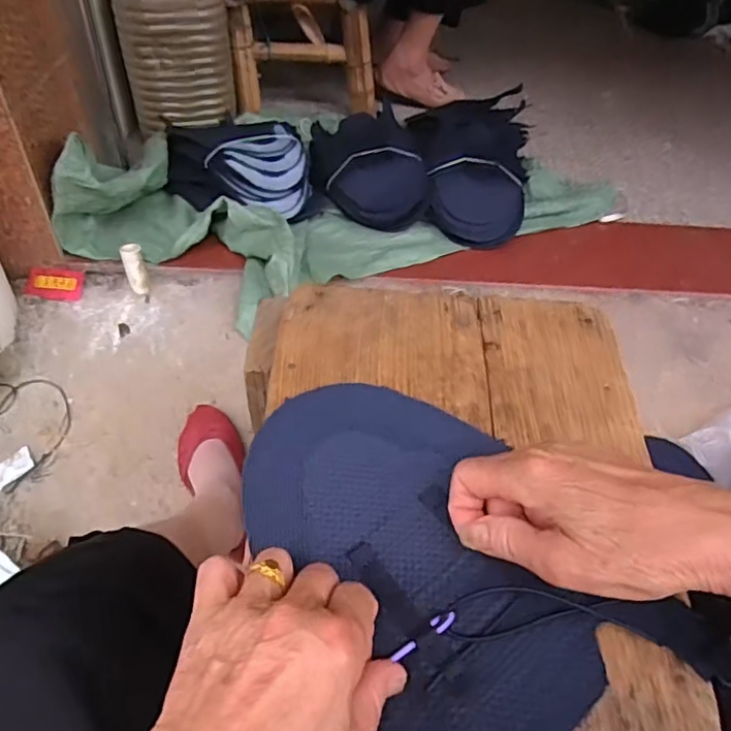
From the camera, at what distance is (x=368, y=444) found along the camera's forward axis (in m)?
0.36

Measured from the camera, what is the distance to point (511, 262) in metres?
1.06

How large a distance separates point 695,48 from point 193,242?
183.5 cm

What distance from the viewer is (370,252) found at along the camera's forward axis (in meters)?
1.00

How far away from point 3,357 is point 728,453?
107.9 cm

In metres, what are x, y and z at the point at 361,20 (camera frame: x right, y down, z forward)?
(-0.007, -0.703, 1.215)

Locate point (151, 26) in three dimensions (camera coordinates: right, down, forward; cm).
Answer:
(-37.8, -59.9, 105.4)

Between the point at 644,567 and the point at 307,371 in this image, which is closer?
the point at 644,567

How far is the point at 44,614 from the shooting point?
1.082 feet

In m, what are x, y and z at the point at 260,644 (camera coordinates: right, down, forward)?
(-0.040, 0.108, 0.230)

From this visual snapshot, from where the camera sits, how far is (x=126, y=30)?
3.540 ft

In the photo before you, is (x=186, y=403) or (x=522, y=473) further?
(x=186, y=403)

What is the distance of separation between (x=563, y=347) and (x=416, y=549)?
0.19 metres

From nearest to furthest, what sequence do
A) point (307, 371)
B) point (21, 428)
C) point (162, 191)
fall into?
point (307, 371) → point (21, 428) → point (162, 191)

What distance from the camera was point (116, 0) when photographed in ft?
3.43

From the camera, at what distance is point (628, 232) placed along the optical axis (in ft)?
3.74

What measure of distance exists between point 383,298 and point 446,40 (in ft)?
4.84

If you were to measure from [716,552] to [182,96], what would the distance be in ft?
3.92

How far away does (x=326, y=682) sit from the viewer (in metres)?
0.23

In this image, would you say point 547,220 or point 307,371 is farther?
point 547,220

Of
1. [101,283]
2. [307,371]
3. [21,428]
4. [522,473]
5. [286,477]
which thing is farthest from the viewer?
[101,283]

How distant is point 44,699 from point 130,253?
2.465 ft

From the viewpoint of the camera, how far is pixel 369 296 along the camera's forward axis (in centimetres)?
44.7
